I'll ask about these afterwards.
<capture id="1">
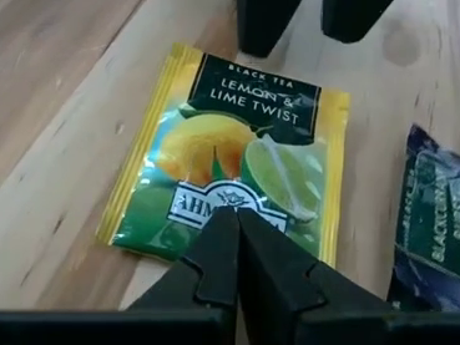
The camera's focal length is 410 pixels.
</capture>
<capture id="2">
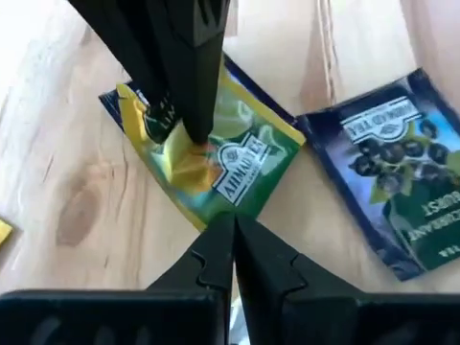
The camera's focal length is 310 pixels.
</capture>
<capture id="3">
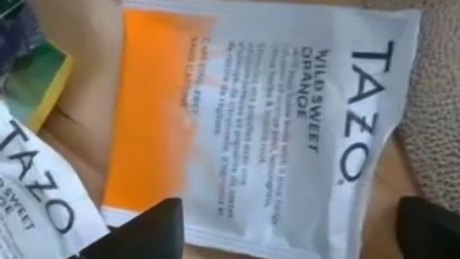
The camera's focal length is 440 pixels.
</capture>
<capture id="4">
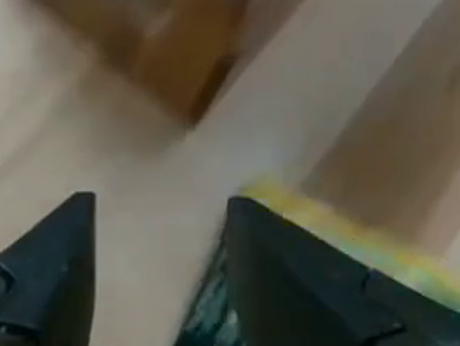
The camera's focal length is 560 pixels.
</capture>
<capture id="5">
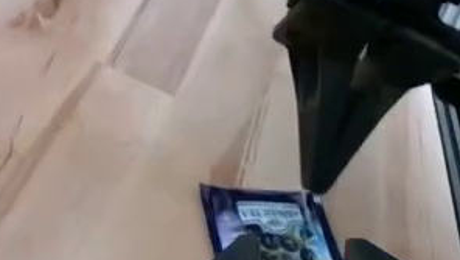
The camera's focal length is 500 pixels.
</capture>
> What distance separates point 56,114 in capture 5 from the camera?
23 centimetres
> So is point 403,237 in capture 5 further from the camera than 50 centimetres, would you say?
no
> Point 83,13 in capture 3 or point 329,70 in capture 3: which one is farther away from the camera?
point 83,13 in capture 3
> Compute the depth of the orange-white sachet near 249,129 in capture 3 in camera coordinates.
11 centimetres
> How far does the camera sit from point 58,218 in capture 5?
20 centimetres
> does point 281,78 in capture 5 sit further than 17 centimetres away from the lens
yes
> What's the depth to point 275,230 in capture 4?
9 centimetres
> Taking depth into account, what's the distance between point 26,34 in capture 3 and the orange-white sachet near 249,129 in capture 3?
6 centimetres
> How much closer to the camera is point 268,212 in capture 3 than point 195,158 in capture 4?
7 centimetres
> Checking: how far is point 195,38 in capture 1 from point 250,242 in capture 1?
7 centimetres
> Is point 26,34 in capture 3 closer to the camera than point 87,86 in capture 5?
yes
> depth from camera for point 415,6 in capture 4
20 centimetres
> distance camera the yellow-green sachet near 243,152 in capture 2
12 centimetres
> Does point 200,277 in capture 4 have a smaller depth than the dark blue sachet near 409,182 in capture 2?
no
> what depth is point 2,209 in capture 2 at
13 centimetres
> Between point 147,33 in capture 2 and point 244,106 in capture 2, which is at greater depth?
point 244,106 in capture 2
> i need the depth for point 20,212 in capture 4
15 centimetres
